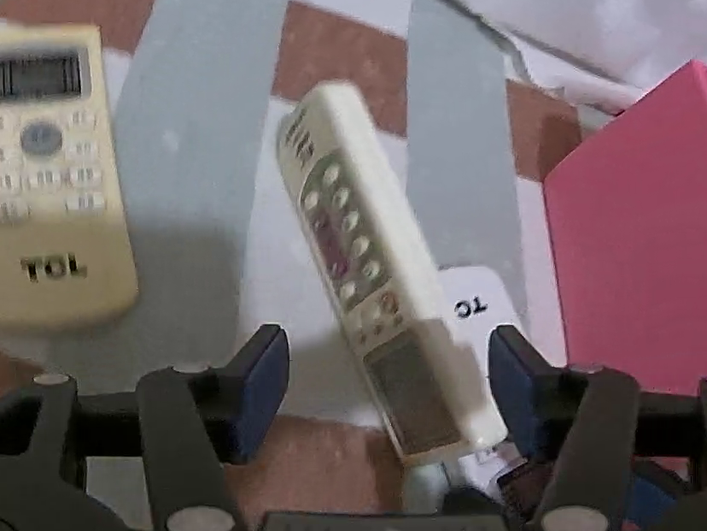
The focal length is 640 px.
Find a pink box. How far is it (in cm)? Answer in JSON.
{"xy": [657, 208], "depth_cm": 25.3}
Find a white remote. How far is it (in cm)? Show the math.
Location: (368, 246)
Opposite edges: (303, 99), (457, 457)
Apparent size = sqrt((457 - 303)^2 + (457 - 99)^2) = 390 px
Actual size: about 13.9 cm
Distance from the camera = focal length * actual size / apparent size = 640 * 13.9 / 390 = 22.8 cm
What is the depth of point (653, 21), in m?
0.35
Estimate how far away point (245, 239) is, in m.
0.24
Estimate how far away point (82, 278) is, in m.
0.19
